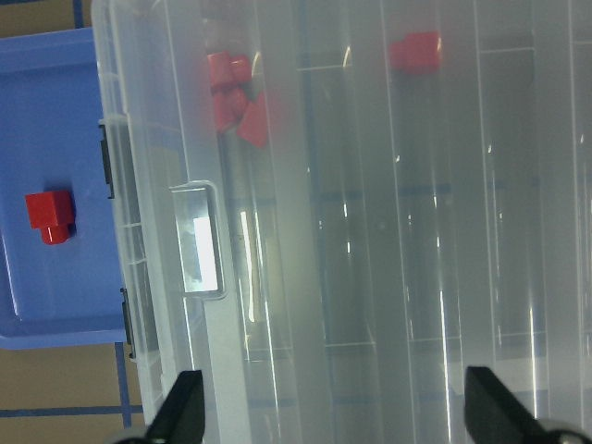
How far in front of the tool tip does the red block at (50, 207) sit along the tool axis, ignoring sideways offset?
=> The fingertips would draw level with the red block at (50, 207) after a forward move of 12 in.
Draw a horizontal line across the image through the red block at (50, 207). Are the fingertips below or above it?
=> In the image, the fingertips are below the red block at (50, 207).
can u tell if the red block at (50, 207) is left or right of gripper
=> Measured against the claw, the red block at (50, 207) lies left.
